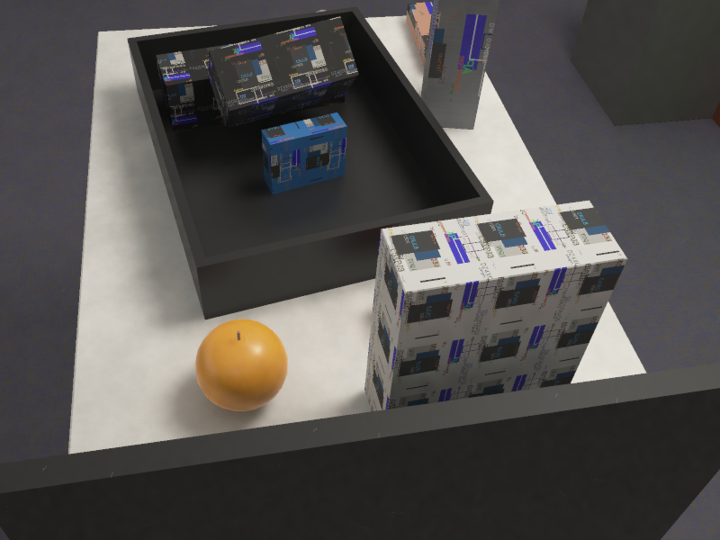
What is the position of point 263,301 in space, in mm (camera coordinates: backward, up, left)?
(-742, -31, 95)

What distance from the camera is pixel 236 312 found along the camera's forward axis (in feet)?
2.426

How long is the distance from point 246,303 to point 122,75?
443mm

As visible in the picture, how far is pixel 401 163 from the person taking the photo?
0.902 metres

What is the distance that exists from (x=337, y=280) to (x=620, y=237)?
119.0 centimetres

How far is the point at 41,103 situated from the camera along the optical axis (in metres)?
1.995

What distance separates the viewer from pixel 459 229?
538mm

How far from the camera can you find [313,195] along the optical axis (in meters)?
0.855

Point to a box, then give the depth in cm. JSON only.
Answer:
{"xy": [487, 303], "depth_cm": 52.7}

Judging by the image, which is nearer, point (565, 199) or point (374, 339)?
point (374, 339)

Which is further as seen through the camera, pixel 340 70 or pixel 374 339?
pixel 340 70

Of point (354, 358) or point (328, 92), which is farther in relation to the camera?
point (328, 92)

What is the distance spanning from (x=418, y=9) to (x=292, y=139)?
409 mm

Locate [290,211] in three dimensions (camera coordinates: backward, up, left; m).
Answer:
(-0.836, 0.065, 0.077)

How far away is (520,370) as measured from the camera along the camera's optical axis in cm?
60.6

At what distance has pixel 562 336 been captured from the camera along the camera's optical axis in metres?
0.583

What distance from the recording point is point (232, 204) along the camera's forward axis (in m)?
0.838

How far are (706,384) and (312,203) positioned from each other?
0.461 metres
